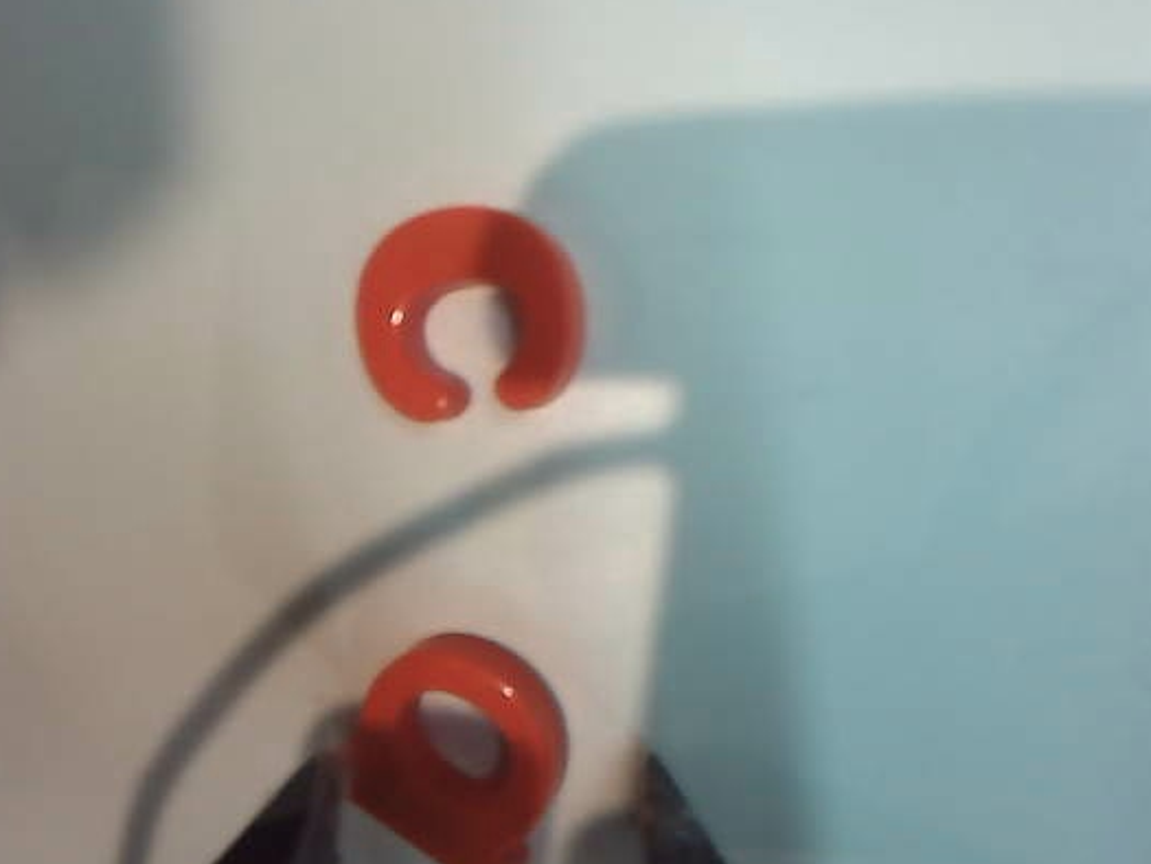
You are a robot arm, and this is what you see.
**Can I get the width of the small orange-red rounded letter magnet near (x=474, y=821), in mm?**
The small orange-red rounded letter magnet near (x=474, y=821): about 22 mm.

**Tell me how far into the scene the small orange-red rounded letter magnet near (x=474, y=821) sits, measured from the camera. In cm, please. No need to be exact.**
About 10 cm from the camera.

